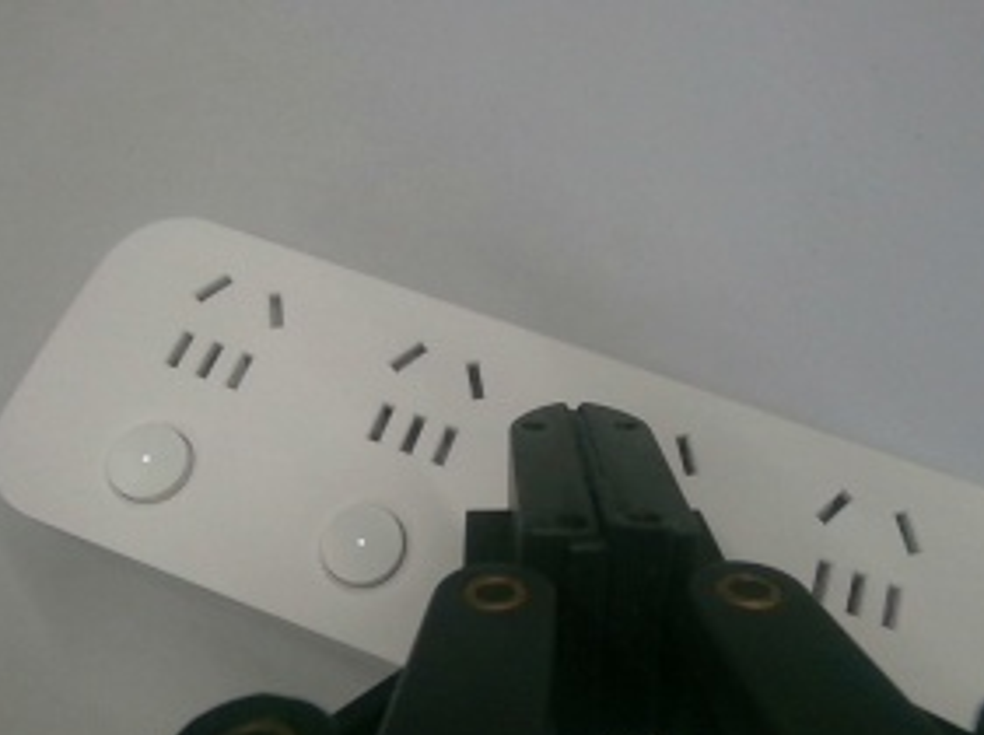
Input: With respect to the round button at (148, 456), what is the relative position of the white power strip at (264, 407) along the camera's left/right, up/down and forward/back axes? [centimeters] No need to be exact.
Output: 2 right; 1 up; 1 forward
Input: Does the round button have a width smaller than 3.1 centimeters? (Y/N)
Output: Y.
